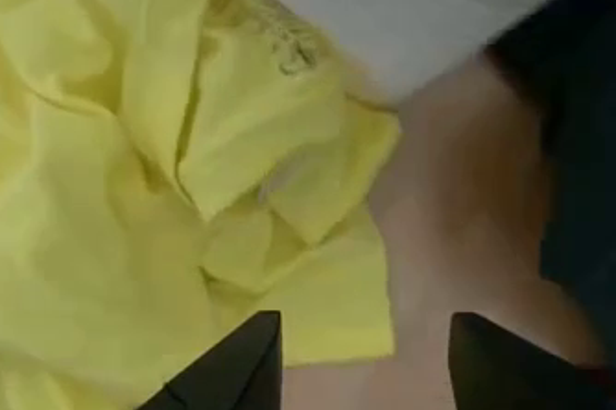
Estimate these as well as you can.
the yellow cloth at x=115, y=185 camera depth = 25.4 centimetres
the yellow cloth at x=115, y=185 left/right from fingers = left by 9.5 centimetres
